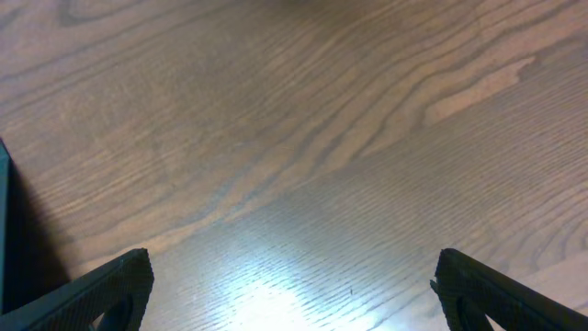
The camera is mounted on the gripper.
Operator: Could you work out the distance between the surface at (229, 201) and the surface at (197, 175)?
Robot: 42 mm
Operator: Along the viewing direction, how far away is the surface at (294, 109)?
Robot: 298 mm
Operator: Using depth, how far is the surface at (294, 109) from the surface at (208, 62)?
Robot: 99 mm
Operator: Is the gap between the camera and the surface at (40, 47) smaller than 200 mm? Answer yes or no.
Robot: No
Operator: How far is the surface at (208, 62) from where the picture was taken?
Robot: 299 mm
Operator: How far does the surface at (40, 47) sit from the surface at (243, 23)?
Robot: 212 mm
